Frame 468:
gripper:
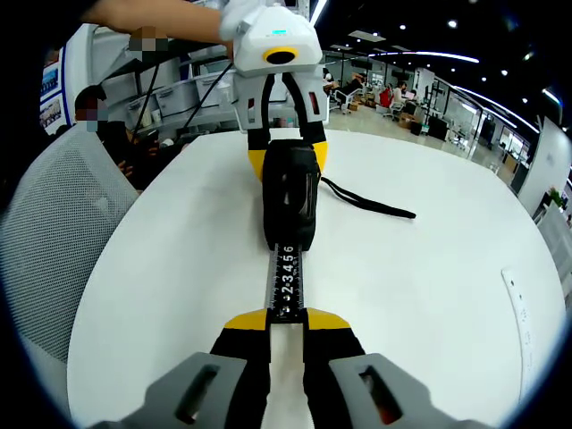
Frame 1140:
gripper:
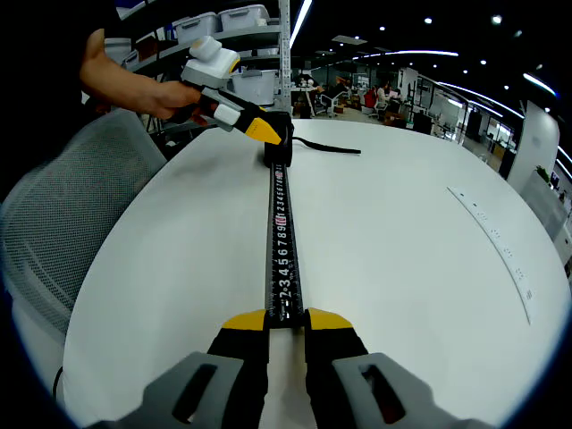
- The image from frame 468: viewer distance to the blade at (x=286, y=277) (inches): 5.4
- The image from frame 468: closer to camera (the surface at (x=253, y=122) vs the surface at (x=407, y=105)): surface at (x=253, y=122)
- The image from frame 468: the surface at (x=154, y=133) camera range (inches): 23.1
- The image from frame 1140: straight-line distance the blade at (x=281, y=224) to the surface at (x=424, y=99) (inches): 248.9
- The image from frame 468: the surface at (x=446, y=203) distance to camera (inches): 9.5
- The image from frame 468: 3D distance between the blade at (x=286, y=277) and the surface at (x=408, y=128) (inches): 184.5
